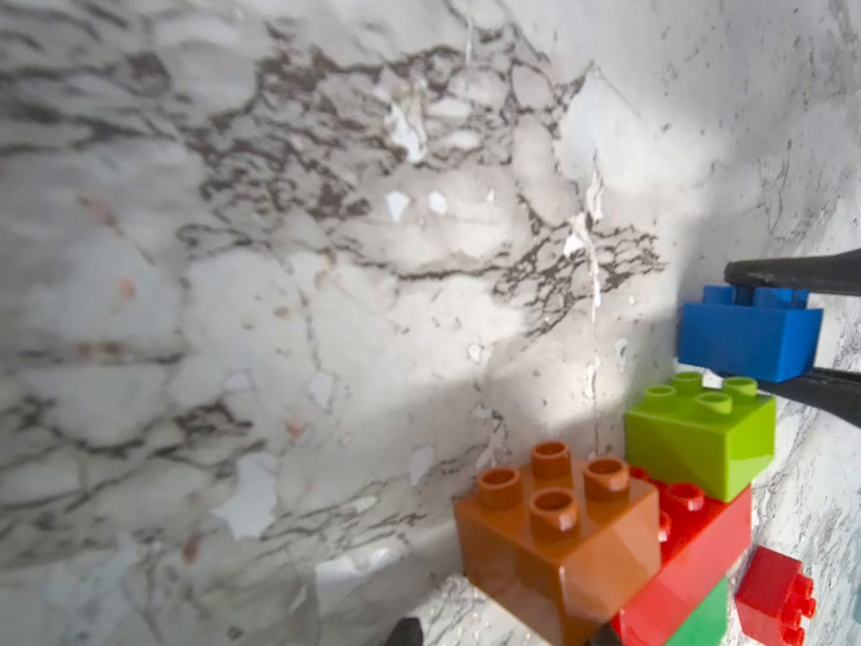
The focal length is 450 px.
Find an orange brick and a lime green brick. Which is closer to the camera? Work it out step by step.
Orange brick: at (555, 524), depth ≈ 8.0 cm
Lime green brick: at (700, 433), depth ≈ 11.9 cm
Compare the depths: 8.0 < 11.9
Closer: orange brick
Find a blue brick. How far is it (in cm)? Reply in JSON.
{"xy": [749, 332], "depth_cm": 13.5}
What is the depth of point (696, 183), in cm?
15.1
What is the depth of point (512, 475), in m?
0.100
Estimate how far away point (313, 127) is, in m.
0.076
